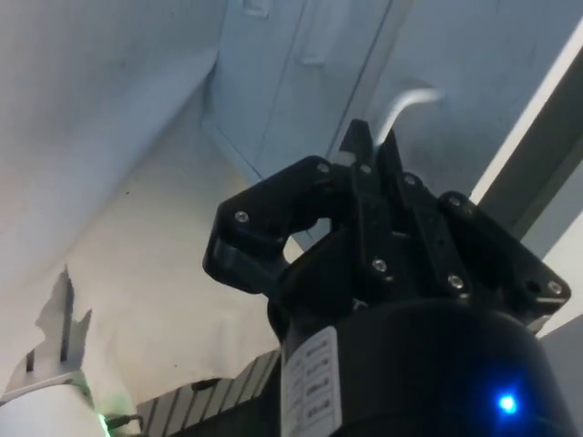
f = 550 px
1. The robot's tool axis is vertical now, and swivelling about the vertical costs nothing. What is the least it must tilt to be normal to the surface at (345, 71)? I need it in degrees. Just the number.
89
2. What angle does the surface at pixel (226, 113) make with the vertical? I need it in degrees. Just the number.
1
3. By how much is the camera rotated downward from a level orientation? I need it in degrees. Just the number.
32
